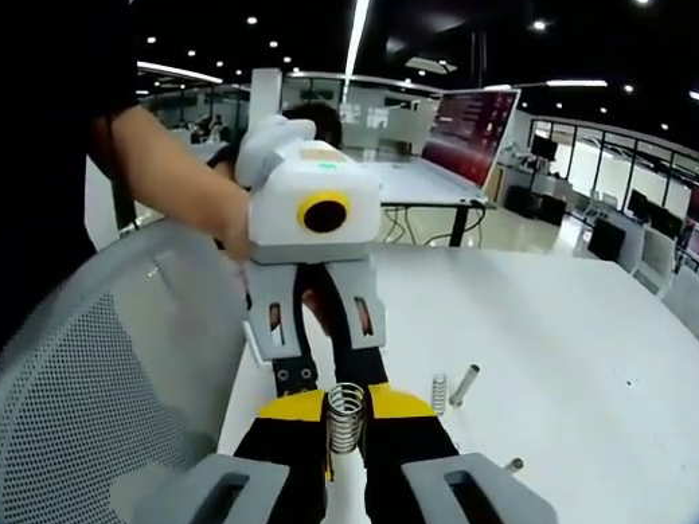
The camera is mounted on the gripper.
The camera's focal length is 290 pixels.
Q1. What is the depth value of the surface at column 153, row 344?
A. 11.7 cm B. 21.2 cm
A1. B

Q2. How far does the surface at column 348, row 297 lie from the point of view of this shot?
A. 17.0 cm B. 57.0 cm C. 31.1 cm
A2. A

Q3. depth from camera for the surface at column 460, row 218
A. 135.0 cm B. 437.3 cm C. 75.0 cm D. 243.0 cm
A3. C

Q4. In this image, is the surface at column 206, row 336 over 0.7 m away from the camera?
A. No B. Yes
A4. A

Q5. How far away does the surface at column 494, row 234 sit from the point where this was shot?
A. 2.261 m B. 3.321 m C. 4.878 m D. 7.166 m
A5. B

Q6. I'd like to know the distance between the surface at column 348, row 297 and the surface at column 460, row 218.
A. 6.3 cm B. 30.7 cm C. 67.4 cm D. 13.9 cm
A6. C

